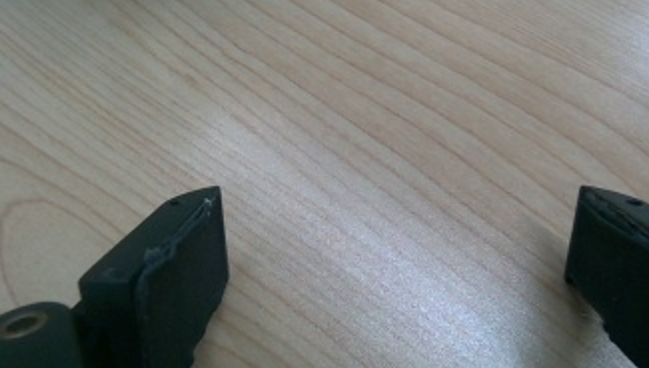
- Is the spot at pixel [382, 161] farther from the camera than the spot at pixel [498, 309], or is it the other way around? Format: JSON
- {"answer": "spot at pixel [382, 161]"}
- Is the spot at pixel [256, 143] farther from the camera than the spot at pixel [606, 335], or is it the other way around? Format: JSON
- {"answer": "spot at pixel [256, 143]"}
- How far is it from the spot at pixel [56, 271] over to the spot at pixel [382, 161], in centimeters? Format: JSON
- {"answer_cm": 8.5}
- How far is the spot at pixel [520, 213] from me, looking through this camera, in centimeters? Format: JSON
- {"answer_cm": 10.6}
- Quick check: how far is the spot at pixel [294, 287] from the spot at pixel [606, 335], in centimeters? Format: JSON
- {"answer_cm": 7.0}
- Estimate the camera's range to the spot at pixel [56, 271]. Give it in centimeters. Format: JSON
- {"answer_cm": 10.9}
- Tell me the distance from the viewpoint to the spot at pixel [294, 287]. Give it in centimeters. Format: JSON
- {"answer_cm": 10.2}
- Next, the distance between the spot at pixel [256, 143] and the spot at pixel [498, 309]. Give it in centimeters. Format: JSON
- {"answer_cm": 7.5}
